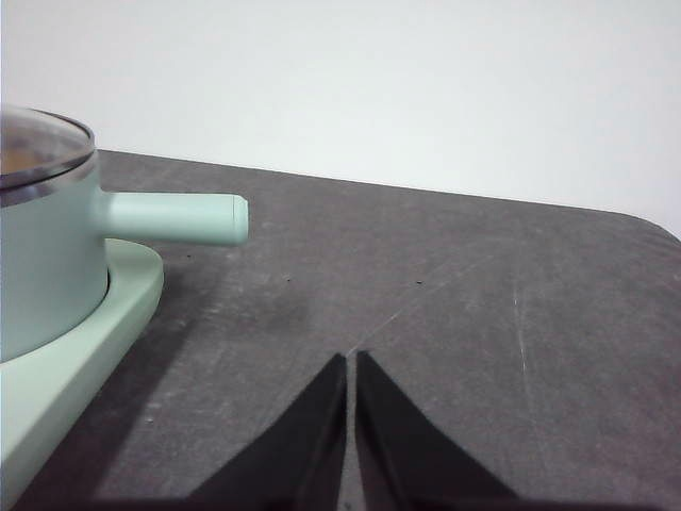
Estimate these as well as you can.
Prompt: The point at (x=70, y=349): more than 0.3m from the lens or not?
a. Yes b. No
Response: b

Prompt: Can you tell how far the point at (x=519, y=154) is from the camera?
a. 0.713m b. 0.336m
Response: a

Prompt: Quick one: depth of the point at (x=220, y=439)?
a. 0.491m b. 0.853m c. 0.282m d. 1.483m
Response: c

Prompt: Range to the point at (x=511, y=192)?
a. 0.367m b. 0.741m
Response: b

